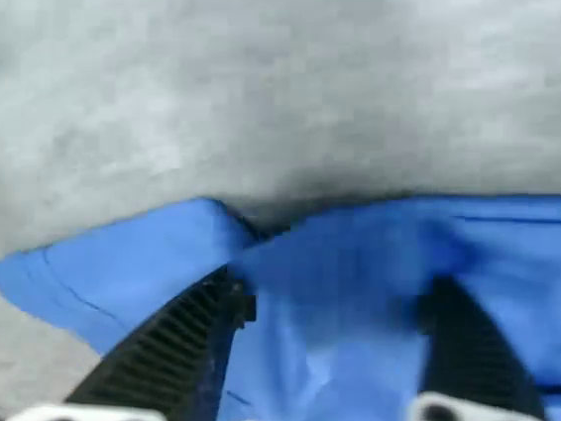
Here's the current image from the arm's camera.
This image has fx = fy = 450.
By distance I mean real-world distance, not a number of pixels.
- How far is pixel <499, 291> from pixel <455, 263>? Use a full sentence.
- Measured in 3D, the distance from pixel <499, 291> to pixel <455, 263> is 16 mm.
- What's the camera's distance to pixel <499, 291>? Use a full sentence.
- The estimated depth of pixel <499, 291> from the camera is 124 mm.
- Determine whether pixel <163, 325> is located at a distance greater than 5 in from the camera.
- No.
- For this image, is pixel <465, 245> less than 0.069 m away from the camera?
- No.
